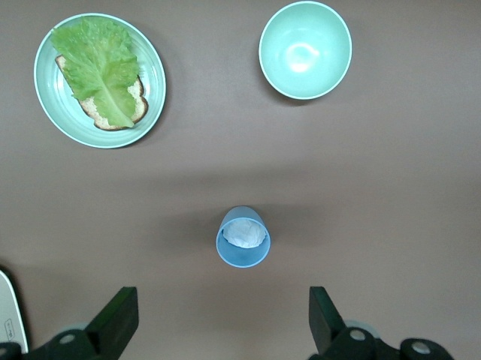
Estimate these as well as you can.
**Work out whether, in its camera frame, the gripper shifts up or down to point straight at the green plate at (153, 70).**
Go up.

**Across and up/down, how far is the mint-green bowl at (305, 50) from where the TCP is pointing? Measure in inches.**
That's 4 inches to the right and 10 inches up.

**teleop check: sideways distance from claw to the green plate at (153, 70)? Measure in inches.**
I'd say 5 inches to the left.

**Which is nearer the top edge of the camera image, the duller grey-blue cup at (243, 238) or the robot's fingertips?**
The duller grey-blue cup at (243, 238) is closer to the top edge than the robot's fingertips.

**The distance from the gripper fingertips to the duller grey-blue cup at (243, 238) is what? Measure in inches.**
Something like 13 inches.

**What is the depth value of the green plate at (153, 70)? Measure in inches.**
Close to 18 inches.

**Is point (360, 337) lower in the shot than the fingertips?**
Yes.

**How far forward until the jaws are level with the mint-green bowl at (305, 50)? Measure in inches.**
Still 13 inches.

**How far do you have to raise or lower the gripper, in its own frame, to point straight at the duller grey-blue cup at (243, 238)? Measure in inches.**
The up/down offset of the duller grey-blue cup at (243, 238) from the tool axis, in the tool frame, is 2 inches down.

